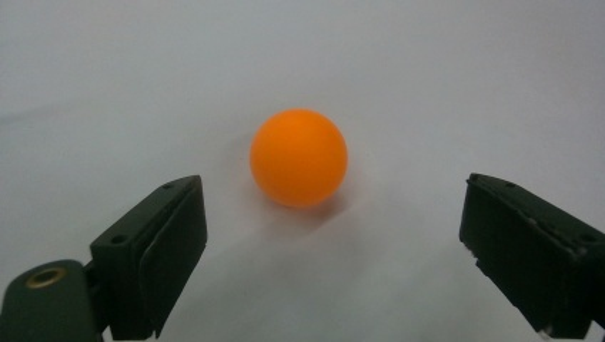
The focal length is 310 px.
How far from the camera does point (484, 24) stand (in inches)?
9.23

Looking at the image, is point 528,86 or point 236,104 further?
point 528,86

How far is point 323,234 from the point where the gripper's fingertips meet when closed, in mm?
27

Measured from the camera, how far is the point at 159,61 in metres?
0.18

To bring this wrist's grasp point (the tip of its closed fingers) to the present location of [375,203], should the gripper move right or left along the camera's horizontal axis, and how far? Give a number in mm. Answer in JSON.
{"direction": "right", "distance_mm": 24}

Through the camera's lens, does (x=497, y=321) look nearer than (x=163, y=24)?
Yes

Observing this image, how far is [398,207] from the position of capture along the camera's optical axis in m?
0.14

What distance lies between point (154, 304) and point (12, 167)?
0.413ft

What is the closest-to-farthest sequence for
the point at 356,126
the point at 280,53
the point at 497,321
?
1. the point at 497,321
2. the point at 356,126
3. the point at 280,53

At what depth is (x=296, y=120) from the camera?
0.383 ft

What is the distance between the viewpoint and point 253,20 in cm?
21.2

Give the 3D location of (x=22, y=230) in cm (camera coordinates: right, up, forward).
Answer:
(-11.2, -2.4, 12.3)

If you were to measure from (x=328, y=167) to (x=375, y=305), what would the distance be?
56 millimetres

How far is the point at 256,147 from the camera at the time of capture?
0.389ft

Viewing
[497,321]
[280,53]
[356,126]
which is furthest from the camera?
[280,53]

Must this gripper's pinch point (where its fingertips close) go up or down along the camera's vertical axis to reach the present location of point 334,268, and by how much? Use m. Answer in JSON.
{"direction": "down", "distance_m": 0.032}

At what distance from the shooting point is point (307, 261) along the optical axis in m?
0.12

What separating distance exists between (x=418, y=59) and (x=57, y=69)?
21.7 centimetres

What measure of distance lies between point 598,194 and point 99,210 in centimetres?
23.5

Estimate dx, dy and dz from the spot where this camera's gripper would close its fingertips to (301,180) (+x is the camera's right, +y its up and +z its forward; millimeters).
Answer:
(-10, 4, 2)

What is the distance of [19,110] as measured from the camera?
155 mm

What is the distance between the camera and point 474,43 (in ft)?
0.72

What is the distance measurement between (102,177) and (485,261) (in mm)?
150

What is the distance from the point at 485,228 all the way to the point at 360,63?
0.15m

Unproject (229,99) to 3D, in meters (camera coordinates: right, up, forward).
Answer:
(-0.041, 0.040, 0.171)

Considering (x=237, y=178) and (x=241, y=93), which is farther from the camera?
(x=241, y=93)

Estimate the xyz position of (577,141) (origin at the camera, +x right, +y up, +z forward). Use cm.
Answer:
(15.5, 1.7, 17.3)
